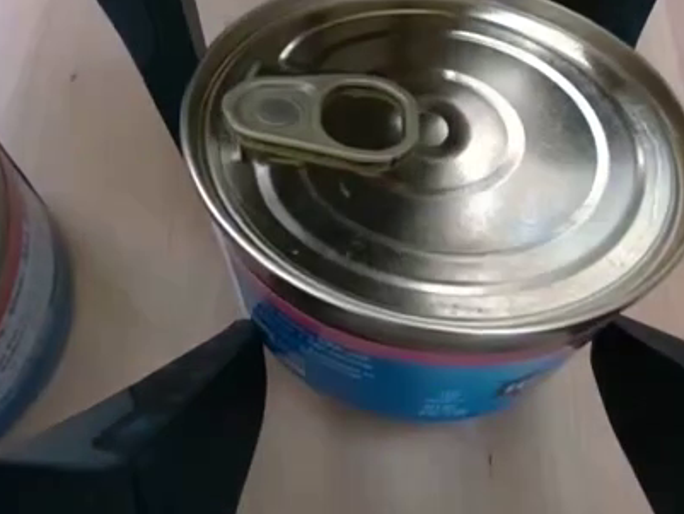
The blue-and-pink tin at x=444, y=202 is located 3 centimeters from the end effector's fingertips.
